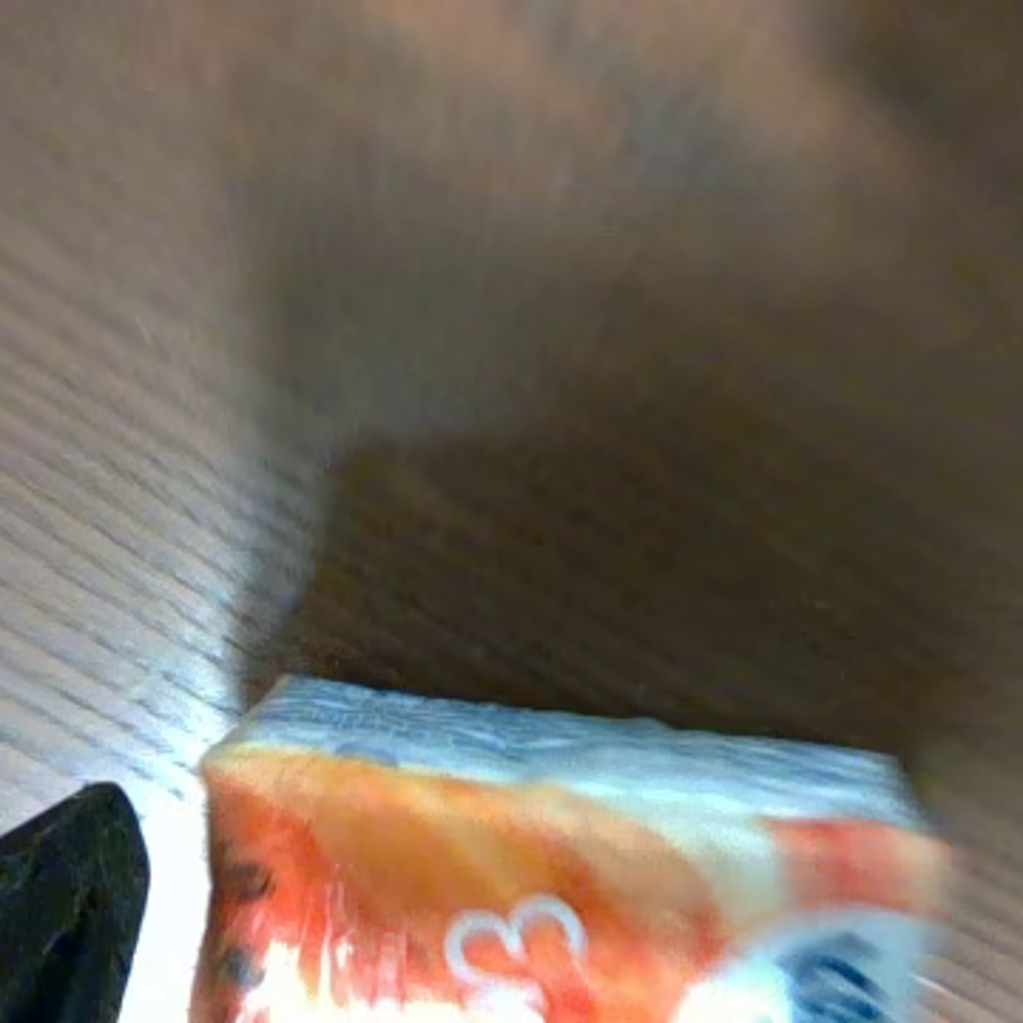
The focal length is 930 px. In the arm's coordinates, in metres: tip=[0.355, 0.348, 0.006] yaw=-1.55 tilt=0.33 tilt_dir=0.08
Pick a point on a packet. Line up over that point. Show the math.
Packet: pixel (504, 865)
Going straight down, the gripper lands at: (577, 846)
Error right in the picture ≈ -0.006 m
Error up in the picture ≈ 0.003 m
Picture right, in the arm's axes = (cos(yaw), sin(yaw)) = (cos(-1.55), sin(-1.55)) = (0.021, -1.000)
Picture up, in the arm's axes = (-sin(yaw), cos(yaw)) = (1.000, 0.021)
Move = error right × picture right + error up × picture up = -0.006 × (0.021, -1.000) + 0.003 × (1.000, 0.021) = (0.003, 0.006) m
Target = tip + move = (0.355, 0.348) + (0.003, 0.006) = (0.358, 0.354) m
Distance to move = √(0.003² + 0.006²) = 0.007 m
Lined up to begin with (within 0.02 m)? 0.007 < 0.02, so yes
